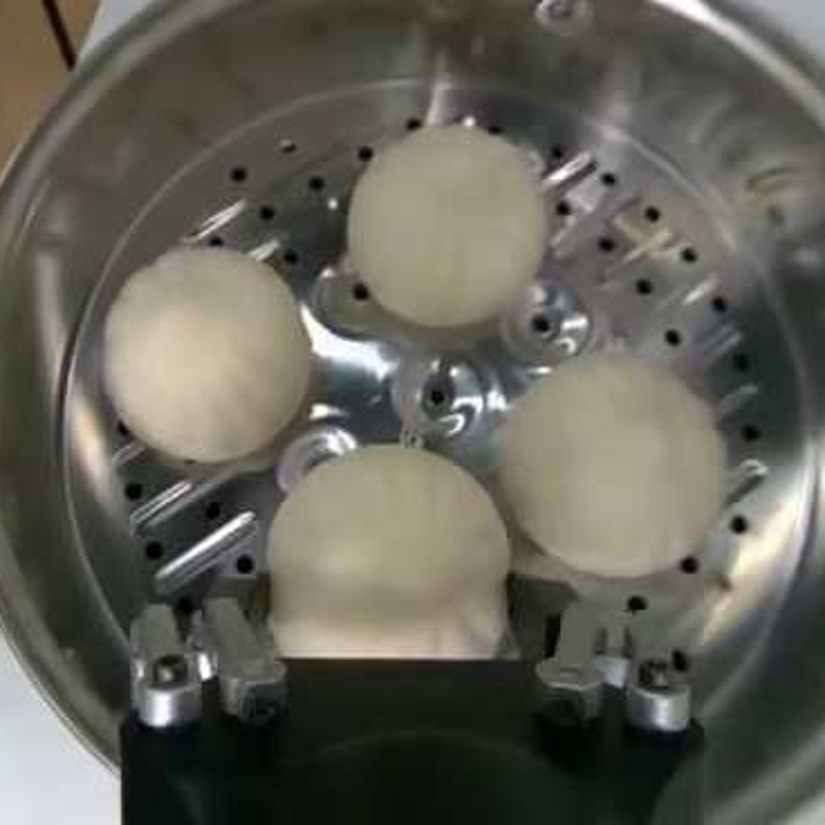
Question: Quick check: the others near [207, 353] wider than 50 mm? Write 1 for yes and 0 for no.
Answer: 1

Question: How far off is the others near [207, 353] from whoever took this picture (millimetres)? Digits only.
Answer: 239

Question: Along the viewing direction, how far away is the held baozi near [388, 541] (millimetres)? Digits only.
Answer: 233

